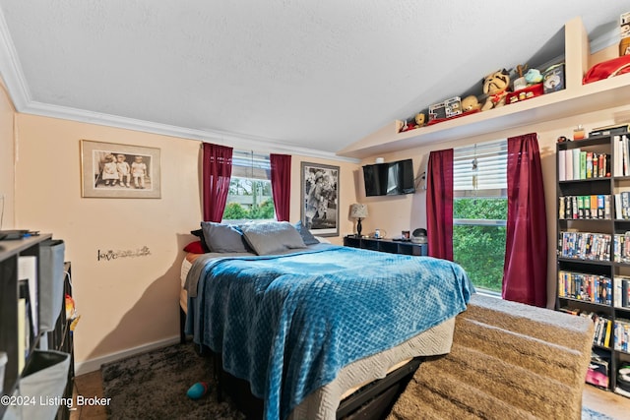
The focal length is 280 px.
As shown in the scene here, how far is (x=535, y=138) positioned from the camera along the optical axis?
269 cm

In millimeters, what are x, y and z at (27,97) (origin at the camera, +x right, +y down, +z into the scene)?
(-2072, -807, 2010)

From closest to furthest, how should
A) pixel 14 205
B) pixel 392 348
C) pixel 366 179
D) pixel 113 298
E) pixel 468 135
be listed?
pixel 392 348, pixel 14 205, pixel 113 298, pixel 468 135, pixel 366 179

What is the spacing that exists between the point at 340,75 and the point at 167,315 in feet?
9.18

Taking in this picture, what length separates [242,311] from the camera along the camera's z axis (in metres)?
1.64

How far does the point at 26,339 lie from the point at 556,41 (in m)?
3.83

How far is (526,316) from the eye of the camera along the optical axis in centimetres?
209

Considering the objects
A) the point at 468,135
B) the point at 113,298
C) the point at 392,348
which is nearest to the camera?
the point at 392,348

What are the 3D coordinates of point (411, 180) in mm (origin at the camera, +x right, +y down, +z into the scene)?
(1262, -384, 3635)

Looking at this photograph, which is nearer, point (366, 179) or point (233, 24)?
point (233, 24)

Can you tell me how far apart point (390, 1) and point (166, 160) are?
2.33m

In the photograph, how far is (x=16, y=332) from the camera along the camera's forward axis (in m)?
0.76

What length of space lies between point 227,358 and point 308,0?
88.1 inches

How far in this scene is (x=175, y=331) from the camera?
9.21ft

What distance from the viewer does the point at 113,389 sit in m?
2.06

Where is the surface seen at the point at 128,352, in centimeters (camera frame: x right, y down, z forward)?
(-170, 130, 254)

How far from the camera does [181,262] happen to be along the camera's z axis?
284 centimetres

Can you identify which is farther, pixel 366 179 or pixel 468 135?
pixel 366 179

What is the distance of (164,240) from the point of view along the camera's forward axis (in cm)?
274

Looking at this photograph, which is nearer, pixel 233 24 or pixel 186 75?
pixel 233 24

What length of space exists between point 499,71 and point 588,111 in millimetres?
816

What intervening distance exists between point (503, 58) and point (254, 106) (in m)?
2.35

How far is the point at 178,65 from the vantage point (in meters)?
2.03
